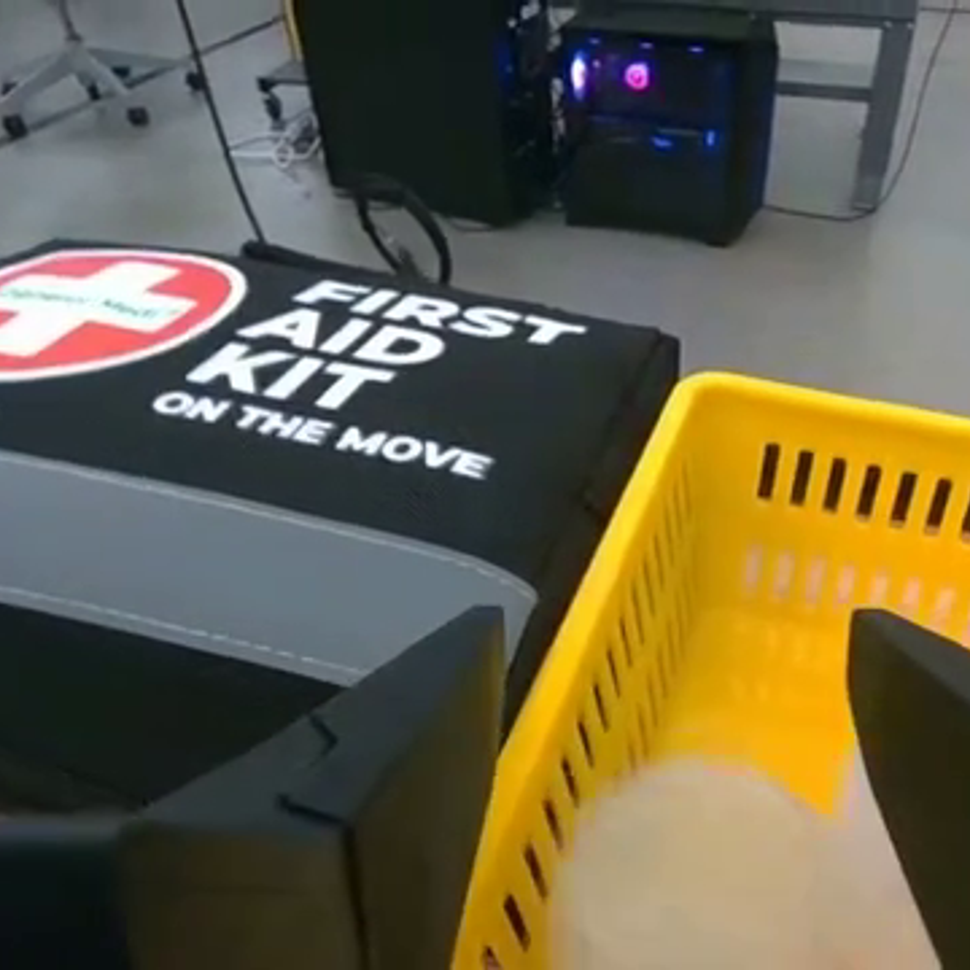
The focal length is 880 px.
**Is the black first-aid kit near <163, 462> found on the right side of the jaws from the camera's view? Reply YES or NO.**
NO

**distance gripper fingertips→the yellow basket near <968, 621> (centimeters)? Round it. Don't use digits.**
eleven centimetres

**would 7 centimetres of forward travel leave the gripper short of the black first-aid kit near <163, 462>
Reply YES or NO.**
NO

